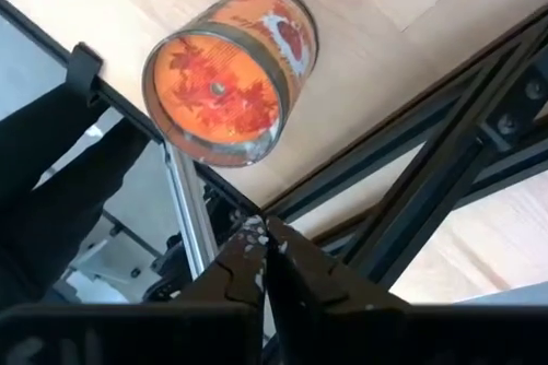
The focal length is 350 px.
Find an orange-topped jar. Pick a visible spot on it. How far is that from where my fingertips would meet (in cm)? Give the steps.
Where the fingertips would meet: at (261, 231), depth: about 10.9 cm
Orange-topped jar: at (229, 69), depth: about 16.7 cm
Forward = object depth - fingertip depth = 16.7 - 10.9 = 5.8 cm
Right of the fingertips: about -1.0 cm
Down from the fingertips: about -6.7 cm
Straight-line distance = sqrt(forward^2 + right^2 + down^2) = sqrt(5.8^2 + (-1.0)^2 + (-6.7)^2) = 8.9 cm
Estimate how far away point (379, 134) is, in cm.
23.6
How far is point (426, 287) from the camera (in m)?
0.324
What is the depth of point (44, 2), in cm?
29.1
